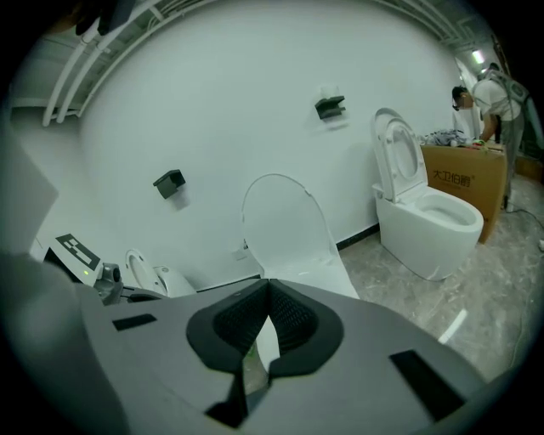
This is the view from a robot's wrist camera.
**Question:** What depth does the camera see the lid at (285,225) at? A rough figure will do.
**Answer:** Approx. 53 cm.

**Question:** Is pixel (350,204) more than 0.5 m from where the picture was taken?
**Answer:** Yes.

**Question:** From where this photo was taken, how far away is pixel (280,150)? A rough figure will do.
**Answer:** Approx. 73 cm.

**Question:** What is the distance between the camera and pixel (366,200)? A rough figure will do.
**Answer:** Approx. 88 cm.

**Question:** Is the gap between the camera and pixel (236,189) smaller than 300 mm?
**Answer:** No.

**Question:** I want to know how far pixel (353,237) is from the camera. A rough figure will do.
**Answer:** Approx. 98 cm.

